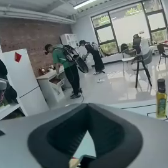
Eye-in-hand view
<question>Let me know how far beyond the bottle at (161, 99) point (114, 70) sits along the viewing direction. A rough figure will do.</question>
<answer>10ft</answer>
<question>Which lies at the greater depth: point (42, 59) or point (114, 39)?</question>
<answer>point (114, 39)</answer>
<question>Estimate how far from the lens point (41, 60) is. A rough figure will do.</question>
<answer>9ft</answer>
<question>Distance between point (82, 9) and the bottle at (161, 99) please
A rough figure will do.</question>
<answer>15ft</answer>
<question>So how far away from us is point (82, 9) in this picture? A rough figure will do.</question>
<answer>11ft</answer>
